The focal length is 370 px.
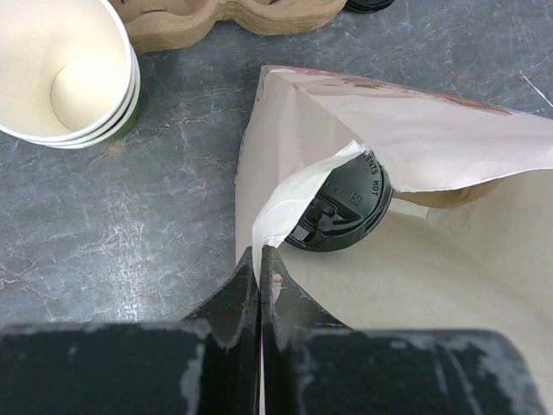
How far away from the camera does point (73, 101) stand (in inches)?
11.55

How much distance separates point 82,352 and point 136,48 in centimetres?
29.5

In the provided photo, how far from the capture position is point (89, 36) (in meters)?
0.24

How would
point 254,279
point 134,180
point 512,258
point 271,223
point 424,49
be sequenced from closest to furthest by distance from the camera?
point 254,279 < point 271,223 < point 512,258 < point 134,180 < point 424,49

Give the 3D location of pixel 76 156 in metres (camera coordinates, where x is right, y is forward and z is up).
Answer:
(-0.177, 0.324, 0.045)

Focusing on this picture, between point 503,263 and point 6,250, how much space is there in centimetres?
40.1

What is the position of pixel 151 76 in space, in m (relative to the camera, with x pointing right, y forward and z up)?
(-0.113, 0.333, 0.118)

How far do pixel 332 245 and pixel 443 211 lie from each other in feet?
0.42

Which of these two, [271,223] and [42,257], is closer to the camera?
[271,223]

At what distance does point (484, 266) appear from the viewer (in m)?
0.28

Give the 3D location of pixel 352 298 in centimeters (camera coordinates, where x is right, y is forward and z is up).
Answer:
(4.8, 23.5, -5.7)

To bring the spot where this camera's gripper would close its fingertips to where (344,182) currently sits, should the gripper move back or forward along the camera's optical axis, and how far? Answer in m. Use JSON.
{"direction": "forward", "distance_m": 0.099}

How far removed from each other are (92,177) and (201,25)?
163 millimetres

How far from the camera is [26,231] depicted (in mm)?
319

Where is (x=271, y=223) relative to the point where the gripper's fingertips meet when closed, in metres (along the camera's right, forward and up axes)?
(0.004, -0.019, 0.014)

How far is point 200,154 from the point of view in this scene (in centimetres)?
34.9

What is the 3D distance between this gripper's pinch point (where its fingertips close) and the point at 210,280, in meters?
0.23

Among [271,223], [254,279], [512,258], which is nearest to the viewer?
[254,279]

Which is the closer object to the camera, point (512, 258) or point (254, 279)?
point (254, 279)

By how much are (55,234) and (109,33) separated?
19.0 centimetres

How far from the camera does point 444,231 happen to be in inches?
12.66

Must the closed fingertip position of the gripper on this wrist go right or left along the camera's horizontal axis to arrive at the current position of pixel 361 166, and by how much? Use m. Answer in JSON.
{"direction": "right", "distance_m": 0.062}

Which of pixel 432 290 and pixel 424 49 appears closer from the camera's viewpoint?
pixel 432 290

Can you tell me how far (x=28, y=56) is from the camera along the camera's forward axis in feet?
0.73

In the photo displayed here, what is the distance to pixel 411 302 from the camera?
0.24m

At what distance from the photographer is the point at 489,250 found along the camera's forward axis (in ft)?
0.93

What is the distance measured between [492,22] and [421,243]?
27.6cm
